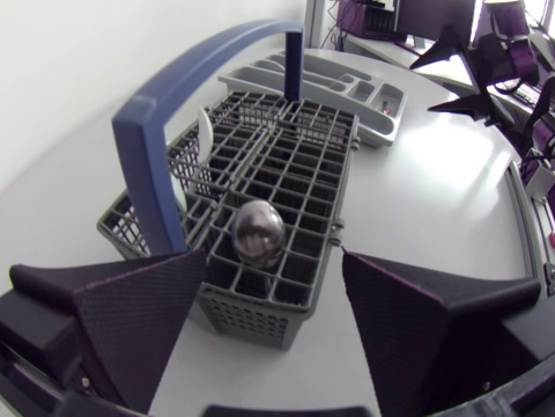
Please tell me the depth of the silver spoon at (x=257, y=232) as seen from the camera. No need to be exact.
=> about 120 millimetres
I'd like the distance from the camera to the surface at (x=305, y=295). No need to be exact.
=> about 128 millimetres
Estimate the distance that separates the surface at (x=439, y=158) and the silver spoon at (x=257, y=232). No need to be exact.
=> about 447 millimetres
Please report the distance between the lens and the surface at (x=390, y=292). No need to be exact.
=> about 63 millimetres
